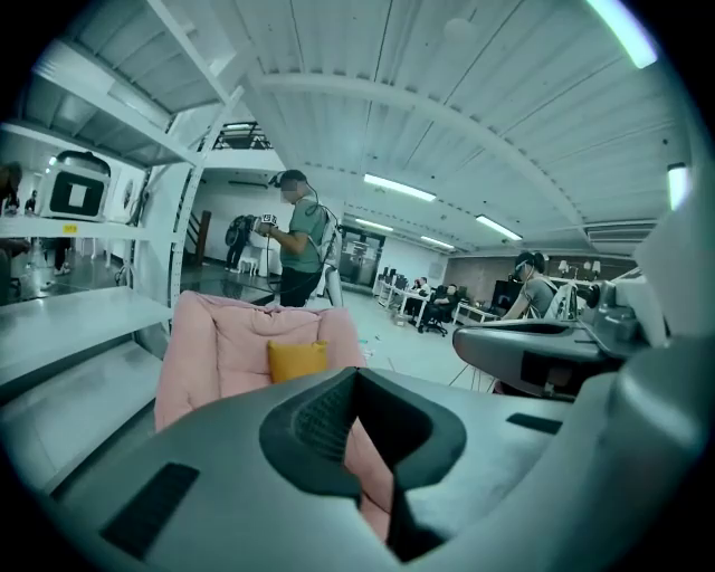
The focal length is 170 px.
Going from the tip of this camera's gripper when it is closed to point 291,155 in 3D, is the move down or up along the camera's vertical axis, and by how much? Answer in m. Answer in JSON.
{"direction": "up", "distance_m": 2.330}

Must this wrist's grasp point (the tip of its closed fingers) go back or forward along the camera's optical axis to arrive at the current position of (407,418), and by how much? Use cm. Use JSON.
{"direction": "back", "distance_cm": 4.6}

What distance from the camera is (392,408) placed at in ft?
0.236

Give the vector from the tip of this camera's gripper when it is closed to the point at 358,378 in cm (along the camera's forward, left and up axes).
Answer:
(-1.0, 0.5, -0.6)

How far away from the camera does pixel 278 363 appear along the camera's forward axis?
48.1 cm

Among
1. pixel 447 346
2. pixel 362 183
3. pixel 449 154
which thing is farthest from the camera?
pixel 362 183

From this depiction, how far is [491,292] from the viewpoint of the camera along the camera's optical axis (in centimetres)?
388.2

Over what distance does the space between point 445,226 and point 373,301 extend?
2.992 m

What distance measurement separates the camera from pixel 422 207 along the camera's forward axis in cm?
363.0

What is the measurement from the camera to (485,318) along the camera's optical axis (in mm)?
3683

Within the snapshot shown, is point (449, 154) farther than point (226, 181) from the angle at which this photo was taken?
No

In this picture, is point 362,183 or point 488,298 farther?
point 488,298

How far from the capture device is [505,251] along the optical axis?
360.5cm

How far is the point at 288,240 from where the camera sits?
111.0 centimetres

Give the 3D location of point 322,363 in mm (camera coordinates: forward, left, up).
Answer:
(520, 104, -256)

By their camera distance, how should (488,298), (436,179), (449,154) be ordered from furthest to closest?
(488,298) → (436,179) → (449,154)

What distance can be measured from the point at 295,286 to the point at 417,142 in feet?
7.691

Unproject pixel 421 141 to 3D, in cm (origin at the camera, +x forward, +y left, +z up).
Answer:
(170.3, -87.5, 187.5)

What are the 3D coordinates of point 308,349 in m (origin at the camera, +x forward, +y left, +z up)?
(0.511, 0.144, -0.203)

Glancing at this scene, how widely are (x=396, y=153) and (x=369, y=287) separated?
3.540 meters

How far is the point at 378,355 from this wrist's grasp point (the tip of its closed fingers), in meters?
2.216

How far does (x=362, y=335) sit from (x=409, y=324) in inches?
65.19

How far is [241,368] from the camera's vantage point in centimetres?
45.7

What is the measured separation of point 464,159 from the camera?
1734 millimetres

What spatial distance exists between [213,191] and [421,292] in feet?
19.370

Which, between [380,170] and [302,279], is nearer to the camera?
[302,279]

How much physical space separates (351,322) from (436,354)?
2.391 m
